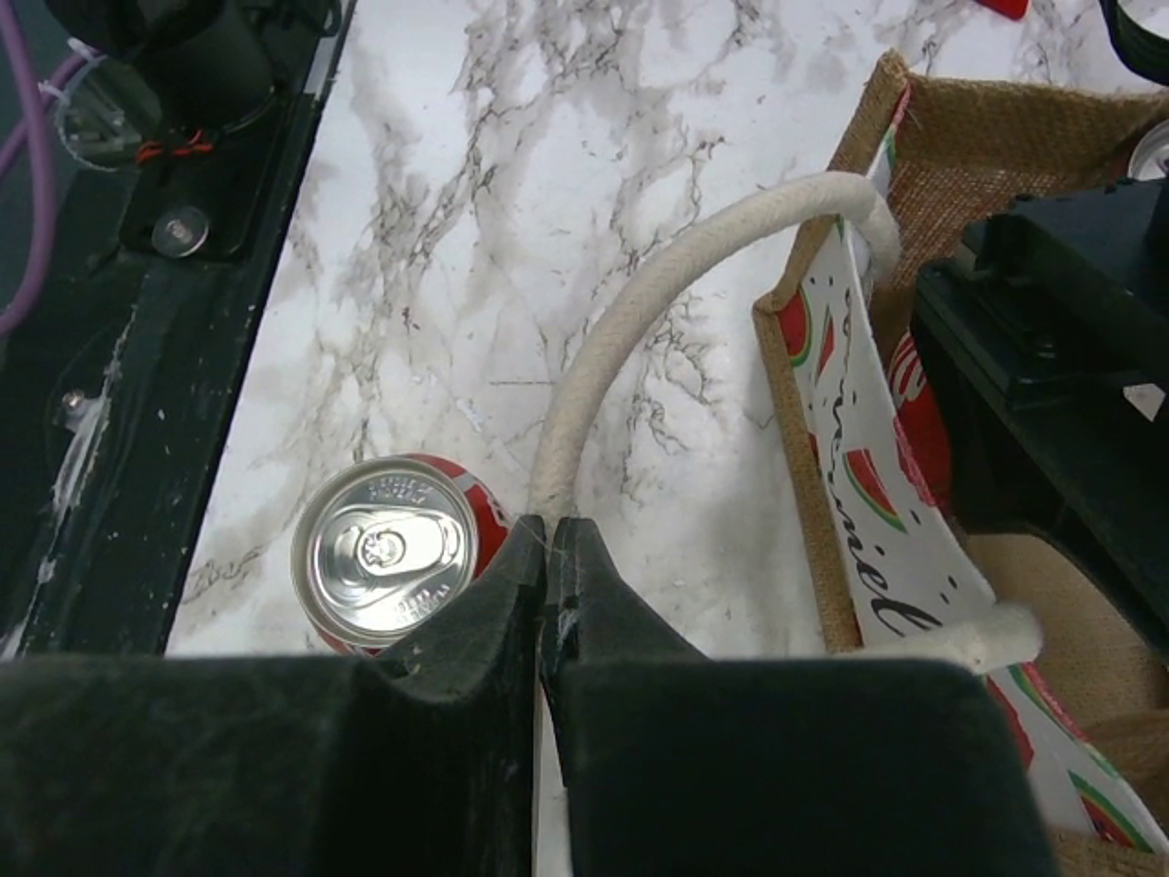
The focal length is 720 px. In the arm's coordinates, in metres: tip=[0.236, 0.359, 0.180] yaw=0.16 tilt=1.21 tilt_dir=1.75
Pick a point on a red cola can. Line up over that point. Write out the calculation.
Red cola can: pixel (395, 538)
Going straight down, the gripper lands at: (555, 530)
Offset right in the picture ≈ -0.049 m
Offset up in the picture ≈ 0.010 m
Picture right, in the arm's axes = (cos(yaw), sin(yaw)) = (cos(0.16), sin(0.16)) = (0.987, 0.159)
Picture up, in the arm's axes = (-sin(yaw), cos(yaw)) = (-0.159, 0.987)
Move = offset right · picture right + offset up · picture up = -0.049 · (0.987, 0.159) + 0.010 · (-0.159, 0.987) = (-0.050, 0.002) m
New position = tip + move = (0.236, 0.359) + (-0.050, 0.002) = (0.186, 0.361) m
Distance to move = √((-0.050)² + 0.002²) = 0.050 m
Already lined up (within 0.02 m)? 0.050 ≥ 0.02, so no
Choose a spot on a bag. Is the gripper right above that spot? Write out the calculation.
Bag: pixel (952, 147)
Going straight down, the gripper lands at: (555, 530)
Offset right in the picture ≈ 0.111 m
Offset up in the picture ≈ 0.112 m
Picture right, in the arm's axes = (cos(yaw), sin(yaw)) = (cos(0.16), sin(0.16)) = (0.987, 0.159)
Picture up, in the arm's axes = (-sin(yaw), cos(yaw)) = (-0.159, 0.987)
Move = offset right · picture right + offset up · picture up = 0.111 · (0.987, 0.159) + 0.112 · (-0.159, 0.987) = (0.092, 0.128) m
New position = tip + move = (0.236, 0.359) + (0.092, 0.128) = (0.328, 0.487) m
Distance to move = √(0.092² + 0.128²) = 0.158 m
Lined up (within 0.02 m)? 0.158 ≥ 0.02, so no
